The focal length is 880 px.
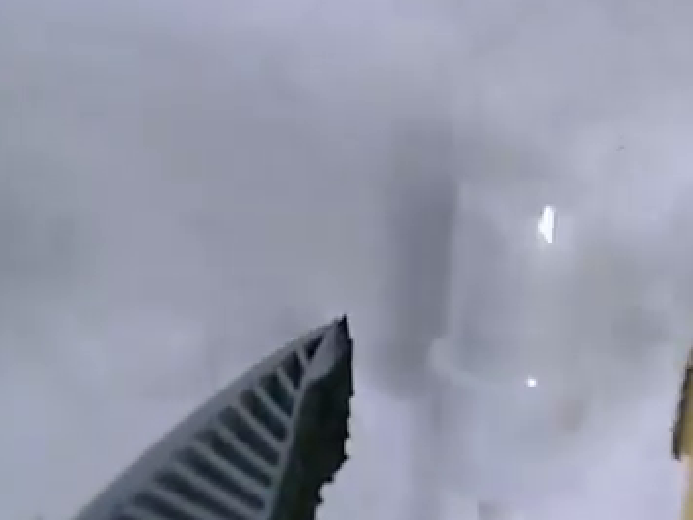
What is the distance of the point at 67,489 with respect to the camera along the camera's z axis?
155 mm

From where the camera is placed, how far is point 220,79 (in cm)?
12.3

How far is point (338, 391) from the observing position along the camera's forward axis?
0.388 ft

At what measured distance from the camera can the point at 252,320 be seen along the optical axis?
13.8cm

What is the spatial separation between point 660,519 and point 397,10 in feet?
0.309

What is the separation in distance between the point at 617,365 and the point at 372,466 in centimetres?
4.3

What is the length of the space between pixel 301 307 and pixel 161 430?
0.106 ft

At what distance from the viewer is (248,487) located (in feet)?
0.325

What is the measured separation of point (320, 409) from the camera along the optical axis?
114mm

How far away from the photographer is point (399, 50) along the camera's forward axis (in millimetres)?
119

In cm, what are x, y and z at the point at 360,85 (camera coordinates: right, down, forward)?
(0.2, -2.4, 12.2)

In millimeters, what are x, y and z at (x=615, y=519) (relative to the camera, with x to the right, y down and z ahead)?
(45, 43, 148)

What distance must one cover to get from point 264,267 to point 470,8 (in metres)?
0.049

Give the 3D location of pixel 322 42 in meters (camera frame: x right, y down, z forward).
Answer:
(-0.003, -0.030, 0.120)

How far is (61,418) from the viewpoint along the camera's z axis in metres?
0.149

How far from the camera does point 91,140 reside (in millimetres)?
128

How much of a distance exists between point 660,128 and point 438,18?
35 millimetres

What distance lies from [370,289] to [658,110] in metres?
0.049
